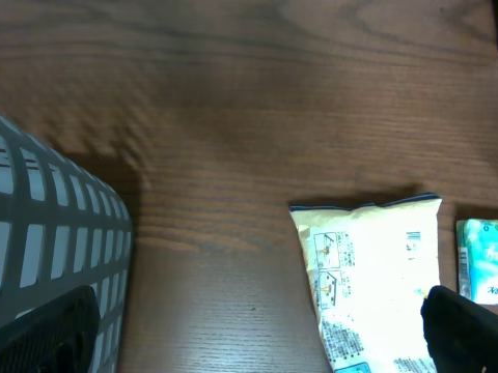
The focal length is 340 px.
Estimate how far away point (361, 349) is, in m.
0.275
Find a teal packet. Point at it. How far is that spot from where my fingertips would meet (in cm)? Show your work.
Where the fingertips would meet: at (254, 306), depth ≈ 9.5 cm
Teal packet: at (494, 274), depth ≈ 29.1 cm
Ahead = object depth − fingertip depth = 29.1 − 9.5 = 19.6 cm
Right of the fingertips ≈ 20.7 cm
Down from the fingertips ≈ 4.2 cm
Straight-line distance = √(ahead² + right² + down²) = √(19.6² + 20.7² + 4.2²) = 28.8 cm
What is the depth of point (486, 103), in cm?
34.6
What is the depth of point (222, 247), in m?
0.323
